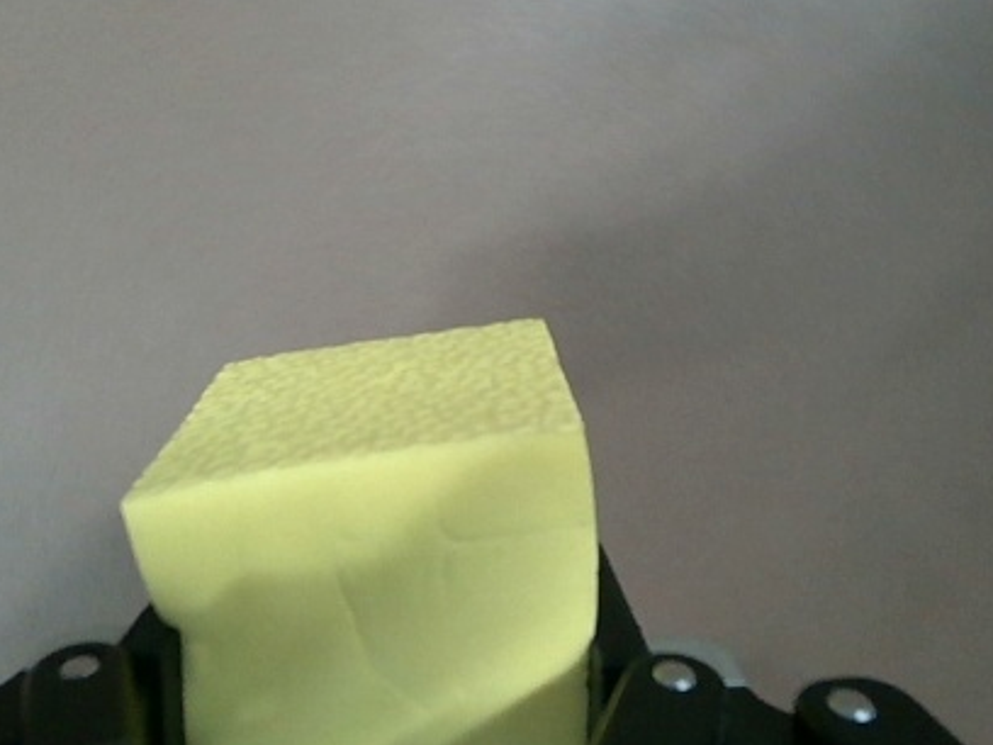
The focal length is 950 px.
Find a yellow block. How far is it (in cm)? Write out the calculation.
Location: (363, 536)
Endpoints: (176, 625), (595, 565)
Apparent span = sqrt((595 - 176)^2 + (625 - 565)^2) = 423 px
Real span ≈ 5.4 cm
Depth = focal length * real span / apparent span = 950 * 5.4 / 423 = 12.1 cm
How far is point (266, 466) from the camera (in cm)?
11.8
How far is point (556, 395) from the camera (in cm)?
13.0
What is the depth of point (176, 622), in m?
0.126
